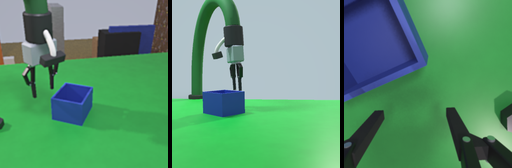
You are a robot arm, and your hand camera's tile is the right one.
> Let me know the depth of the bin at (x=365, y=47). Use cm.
Approximately 18.6 cm.
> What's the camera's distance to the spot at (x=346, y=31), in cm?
Its depth is about 18.0 cm.
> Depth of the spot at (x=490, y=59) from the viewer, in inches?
I'd say 7.5 in.
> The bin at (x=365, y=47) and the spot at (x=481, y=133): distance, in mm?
Approximately 219 mm.
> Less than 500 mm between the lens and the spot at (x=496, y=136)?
Yes
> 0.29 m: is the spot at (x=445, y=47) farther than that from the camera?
No
